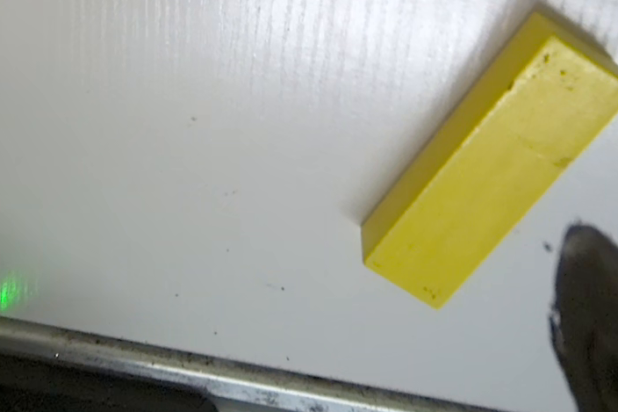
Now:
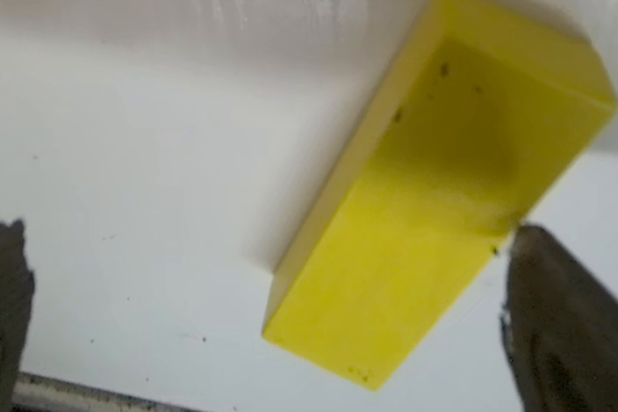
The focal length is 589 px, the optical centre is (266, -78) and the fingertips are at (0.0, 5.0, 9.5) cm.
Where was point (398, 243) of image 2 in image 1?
[485, 181]
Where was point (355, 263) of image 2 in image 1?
[452, 198]
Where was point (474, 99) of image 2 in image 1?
[557, 76]
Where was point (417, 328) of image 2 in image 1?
[483, 249]
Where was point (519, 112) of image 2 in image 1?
[581, 88]
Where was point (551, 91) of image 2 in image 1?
[600, 76]
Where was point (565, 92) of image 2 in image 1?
[608, 78]
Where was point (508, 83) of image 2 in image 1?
[578, 69]
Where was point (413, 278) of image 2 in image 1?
[489, 208]
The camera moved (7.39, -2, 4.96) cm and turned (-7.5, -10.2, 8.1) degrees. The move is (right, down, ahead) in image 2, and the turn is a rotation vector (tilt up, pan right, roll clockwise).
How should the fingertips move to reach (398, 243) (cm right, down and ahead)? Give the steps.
Same point in image 1: (485, 181)
Lens distortion: small
Without the rotation = (485, 181) rotated by (7.5, 10.2, -8.1) degrees = (632, 71)
Disparity in x = 632 - 398 = 234 px
Pixels from centre = 632 - 266 = 366 px
Depth = (focal length * move right - pixels from centre * move ahead) / disparity = (589 * 7.39 - 366 * 4.96) / 234 = (4352.71 - 1815.36) / 234 = 2537.35 / 234 = 10.8 cm
Right of the camera: about 2.4 cm
Down from the camera: about 5.5 cm
From the fingertips = (right, down, depth) - fingertips = (2.4, 5.5, 10.8) - (0.0, 5.0, 9.5) = (2.4, 0.5, 1.3) cm
Between the fingers? maybe
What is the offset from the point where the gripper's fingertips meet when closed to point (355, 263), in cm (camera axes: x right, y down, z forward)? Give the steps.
Same point in image 1: (452, 198)
Lens distortion: small
Without the rotation = (452, 198) rotated by (7.5, 10.2, -8.1) degrees = (596, 90)
Disparity in x = 596 - 355 = 241 px
Pixels from centre = 596 - 266 = 330 px
Depth = (focal length * move right - pixels from centre * move ahead) / disparity = (589 * 7.39 - 330 * 4.96) / 241 = (4352.71 - 1636.8) / 241 = 2715.91 / 241 = 11.3 cm
Right of the camera: about 1.7 cm
Down from the camera: about 6.2 cm
From the fingertips = (right, down, depth) - fingertips = (1.7, 6.2, 11.3) - (0.0, 5.0, 9.5) = (1.7, 1.2, 1.8) cm
Between the fingers? maybe
